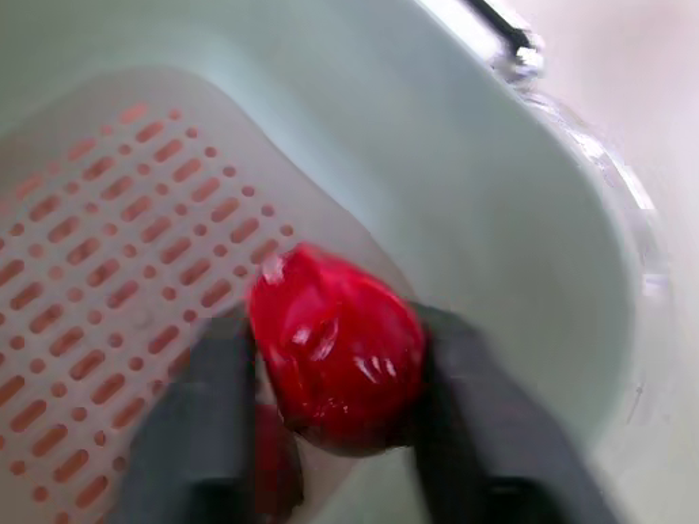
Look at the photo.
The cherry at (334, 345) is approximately 2.8 centimetres in width.
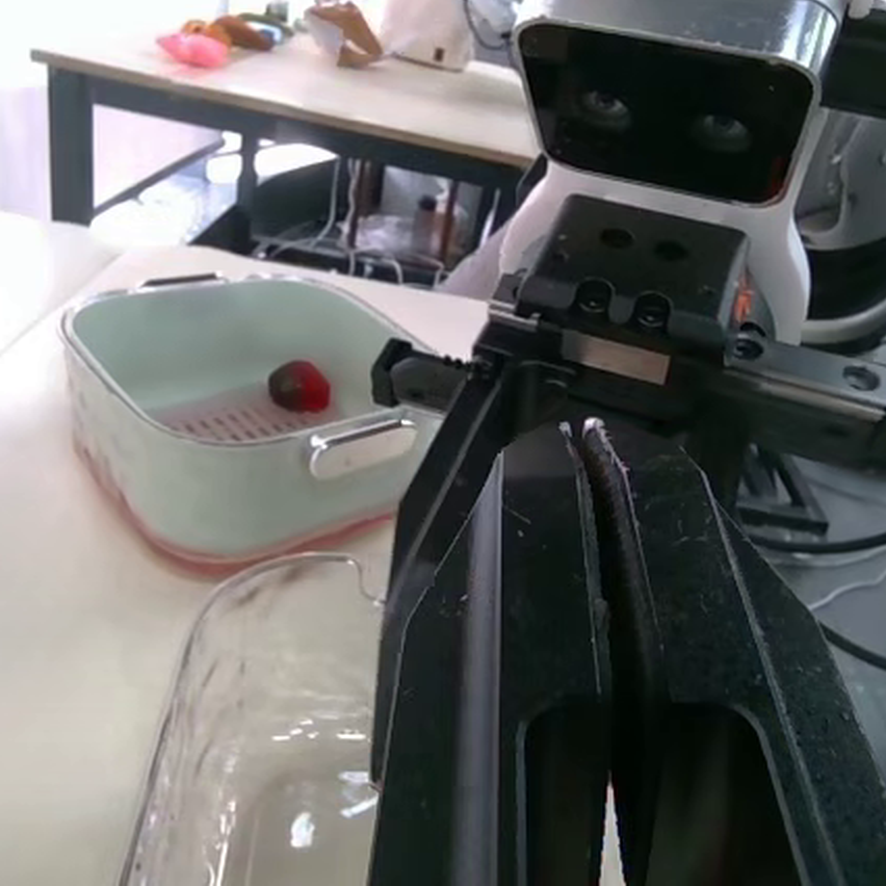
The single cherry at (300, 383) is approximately 3.2 centimetres in width.
